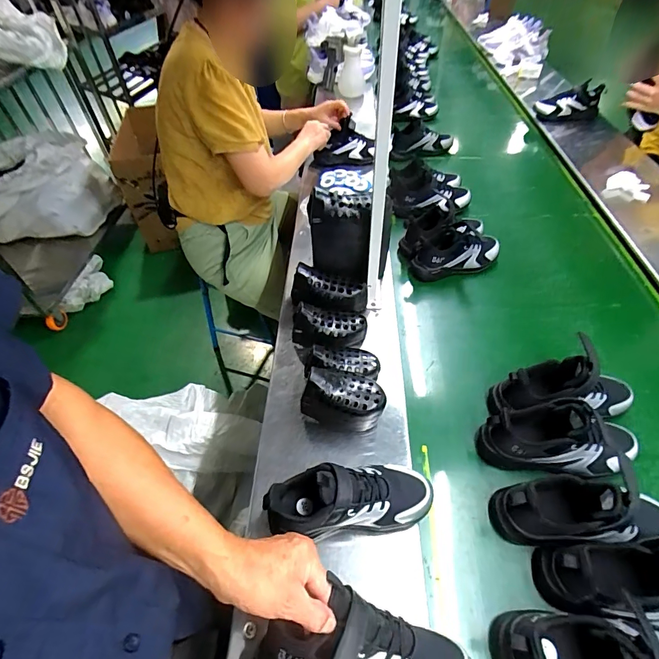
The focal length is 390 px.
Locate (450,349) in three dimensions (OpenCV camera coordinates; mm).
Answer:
(239, 40, 766)

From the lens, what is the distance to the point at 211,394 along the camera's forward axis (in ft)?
4.421

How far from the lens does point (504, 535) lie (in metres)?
0.548

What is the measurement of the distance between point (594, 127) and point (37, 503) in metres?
1.639

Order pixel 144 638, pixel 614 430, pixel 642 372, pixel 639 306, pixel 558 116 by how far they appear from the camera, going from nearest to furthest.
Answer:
1. pixel 144 638
2. pixel 614 430
3. pixel 642 372
4. pixel 639 306
5. pixel 558 116

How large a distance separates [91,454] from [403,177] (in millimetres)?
976

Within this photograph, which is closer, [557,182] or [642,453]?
[642,453]

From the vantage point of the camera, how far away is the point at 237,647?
457 mm

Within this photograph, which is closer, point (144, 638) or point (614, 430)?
point (144, 638)

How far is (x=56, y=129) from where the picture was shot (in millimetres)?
2064

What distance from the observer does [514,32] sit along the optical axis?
165.1 cm

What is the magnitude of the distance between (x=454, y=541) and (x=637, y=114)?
4.265ft

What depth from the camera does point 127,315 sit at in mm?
1805

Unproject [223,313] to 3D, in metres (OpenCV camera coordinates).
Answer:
(-0.506, -0.077, 1.847)

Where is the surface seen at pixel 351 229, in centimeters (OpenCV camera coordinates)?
(4.0, -18.4, 71.1)

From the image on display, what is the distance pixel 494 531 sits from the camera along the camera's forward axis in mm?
559

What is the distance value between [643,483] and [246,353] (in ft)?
4.638

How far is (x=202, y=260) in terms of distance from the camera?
116.1cm

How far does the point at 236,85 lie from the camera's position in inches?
34.54

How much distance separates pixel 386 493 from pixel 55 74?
7.761 feet

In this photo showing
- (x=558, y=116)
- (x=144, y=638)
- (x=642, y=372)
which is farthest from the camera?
(x=558, y=116)

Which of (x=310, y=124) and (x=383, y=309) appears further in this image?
(x=310, y=124)

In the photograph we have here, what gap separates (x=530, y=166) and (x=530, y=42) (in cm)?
79.7
